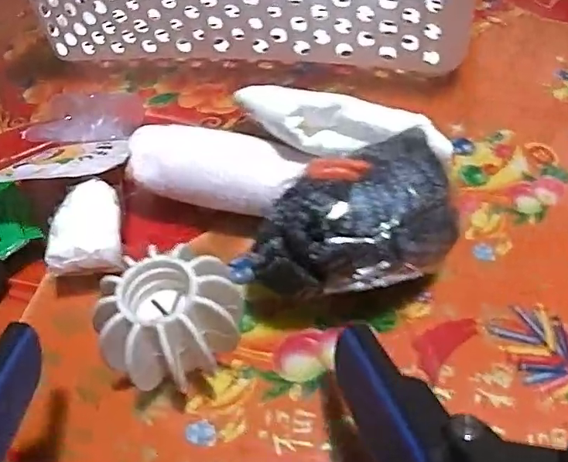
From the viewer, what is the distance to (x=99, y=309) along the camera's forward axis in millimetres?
122

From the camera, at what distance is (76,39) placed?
26.2cm

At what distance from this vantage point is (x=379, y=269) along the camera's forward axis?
13.2 cm

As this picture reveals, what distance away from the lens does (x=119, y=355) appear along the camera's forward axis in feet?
0.40

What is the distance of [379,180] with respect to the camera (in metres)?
0.13

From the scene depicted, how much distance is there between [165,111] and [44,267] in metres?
0.11

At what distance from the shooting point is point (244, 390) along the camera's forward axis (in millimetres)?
140

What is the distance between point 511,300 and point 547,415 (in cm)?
4.4

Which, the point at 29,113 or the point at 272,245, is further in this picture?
the point at 29,113

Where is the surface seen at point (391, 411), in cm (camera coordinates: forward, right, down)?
(8.8, 2.2, 3.5)

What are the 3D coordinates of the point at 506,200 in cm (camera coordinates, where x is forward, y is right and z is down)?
(18.6, 9.5, -1.1)

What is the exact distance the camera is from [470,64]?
0.26 meters

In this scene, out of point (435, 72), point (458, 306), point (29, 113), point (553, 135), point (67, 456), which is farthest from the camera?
point (29, 113)

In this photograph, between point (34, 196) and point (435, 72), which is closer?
point (34, 196)

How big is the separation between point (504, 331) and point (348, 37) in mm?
159

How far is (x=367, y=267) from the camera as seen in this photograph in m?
0.13

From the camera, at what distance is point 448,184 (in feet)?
0.47

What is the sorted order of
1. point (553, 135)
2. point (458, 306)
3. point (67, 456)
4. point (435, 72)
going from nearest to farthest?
point (67, 456), point (458, 306), point (553, 135), point (435, 72)

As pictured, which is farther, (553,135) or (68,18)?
(68,18)

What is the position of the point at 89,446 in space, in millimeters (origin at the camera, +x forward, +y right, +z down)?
(126, -56, 67)

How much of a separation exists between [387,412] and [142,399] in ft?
0.27

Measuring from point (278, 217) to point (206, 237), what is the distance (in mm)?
56

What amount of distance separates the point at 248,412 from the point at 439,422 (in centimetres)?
6.7
